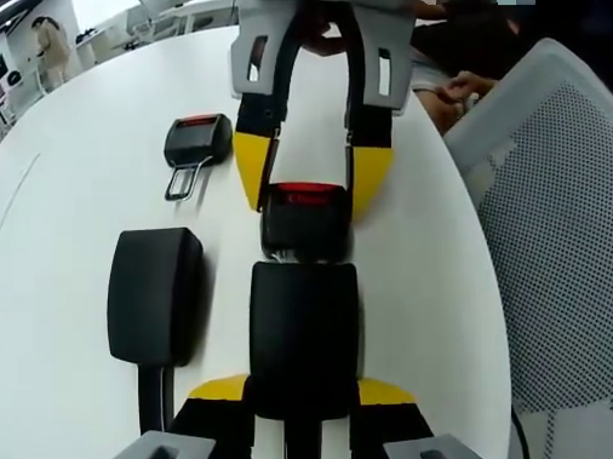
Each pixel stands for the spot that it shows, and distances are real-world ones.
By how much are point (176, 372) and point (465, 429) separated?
0.187 m

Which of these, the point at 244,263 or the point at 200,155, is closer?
the point at 244,263

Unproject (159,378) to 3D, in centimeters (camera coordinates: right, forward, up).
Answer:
(-7.9, 10.4, -7.8)

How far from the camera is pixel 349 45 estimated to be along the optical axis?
12.3cm

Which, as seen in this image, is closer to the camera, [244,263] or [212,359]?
[212,359]

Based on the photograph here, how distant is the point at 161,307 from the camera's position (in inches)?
4.27

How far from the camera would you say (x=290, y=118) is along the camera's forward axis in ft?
0.757

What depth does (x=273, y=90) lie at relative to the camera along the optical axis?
0.127 m

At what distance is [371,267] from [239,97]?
0.130 m

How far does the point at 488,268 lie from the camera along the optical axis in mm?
164

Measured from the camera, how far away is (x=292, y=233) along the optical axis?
14.2cm

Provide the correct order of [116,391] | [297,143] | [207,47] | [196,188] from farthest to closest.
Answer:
[207,47]
[297,143]
[196,188]
[116,391]

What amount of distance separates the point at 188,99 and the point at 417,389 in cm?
34.6

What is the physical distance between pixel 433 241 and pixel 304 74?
254mm

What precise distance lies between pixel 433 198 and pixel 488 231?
0.083 m

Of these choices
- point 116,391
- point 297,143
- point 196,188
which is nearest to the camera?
point 116,391

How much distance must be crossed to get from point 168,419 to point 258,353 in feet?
0.241

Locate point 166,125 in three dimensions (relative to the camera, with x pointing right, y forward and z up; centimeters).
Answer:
(-14.4, 22.4, 11.3)

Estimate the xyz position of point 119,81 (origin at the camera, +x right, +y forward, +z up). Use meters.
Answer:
(-0.324, 0.308, 0.276)

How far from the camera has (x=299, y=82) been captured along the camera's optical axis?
0.893 ft

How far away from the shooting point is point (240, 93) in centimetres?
12.8

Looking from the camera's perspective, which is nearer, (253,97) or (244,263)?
(253,97)

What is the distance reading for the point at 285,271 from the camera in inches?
4.73
